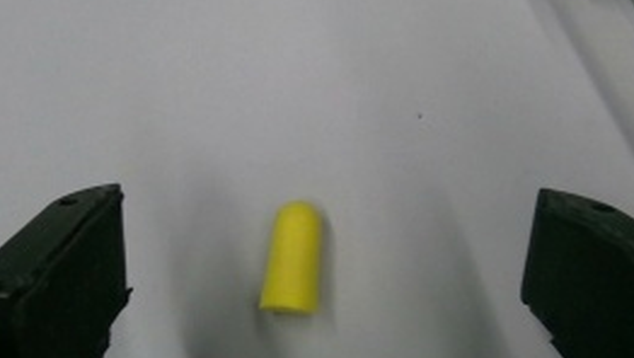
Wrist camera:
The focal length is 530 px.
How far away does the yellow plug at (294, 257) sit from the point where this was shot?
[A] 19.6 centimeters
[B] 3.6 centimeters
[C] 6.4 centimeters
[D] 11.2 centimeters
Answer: D
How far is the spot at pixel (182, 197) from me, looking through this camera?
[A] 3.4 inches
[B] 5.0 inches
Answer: B
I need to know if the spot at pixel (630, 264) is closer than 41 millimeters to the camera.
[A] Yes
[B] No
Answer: B
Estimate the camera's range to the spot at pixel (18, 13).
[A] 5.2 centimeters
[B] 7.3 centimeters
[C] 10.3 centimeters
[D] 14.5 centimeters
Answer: D
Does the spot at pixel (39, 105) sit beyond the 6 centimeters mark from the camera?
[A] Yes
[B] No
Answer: A
